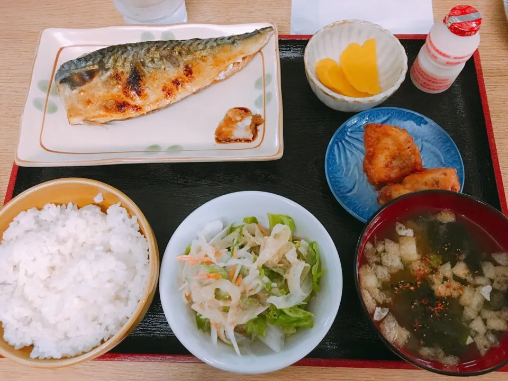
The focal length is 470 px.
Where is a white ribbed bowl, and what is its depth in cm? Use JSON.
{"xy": [338, 44], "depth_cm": 41.1}
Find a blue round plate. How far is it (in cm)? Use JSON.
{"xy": [355, 153], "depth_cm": 38.5}
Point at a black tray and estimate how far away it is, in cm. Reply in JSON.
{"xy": [300, 188], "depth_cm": 37.9}
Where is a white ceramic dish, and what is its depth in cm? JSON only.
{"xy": [157, 126], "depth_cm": 40.3}
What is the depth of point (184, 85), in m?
0.41
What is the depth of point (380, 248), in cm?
32.0
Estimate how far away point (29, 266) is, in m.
0.32
